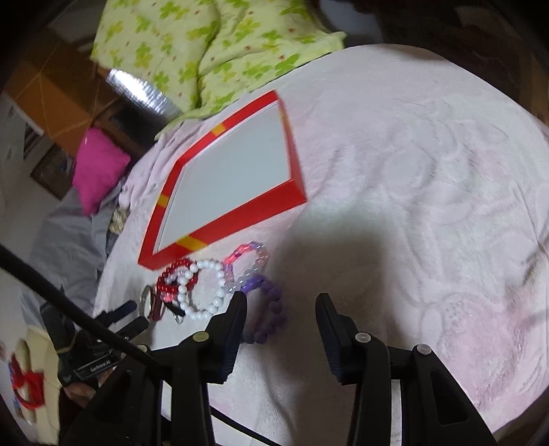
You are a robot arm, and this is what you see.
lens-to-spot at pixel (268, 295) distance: 6.2 inches
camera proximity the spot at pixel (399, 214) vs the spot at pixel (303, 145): the spot at pixel (399, 214)
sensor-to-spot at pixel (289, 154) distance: 7.3 inches
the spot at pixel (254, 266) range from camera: 7.2 inches
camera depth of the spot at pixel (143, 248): 11.4 inches
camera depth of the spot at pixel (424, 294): 4.1 inches
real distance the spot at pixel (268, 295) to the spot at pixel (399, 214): 4.6 inches
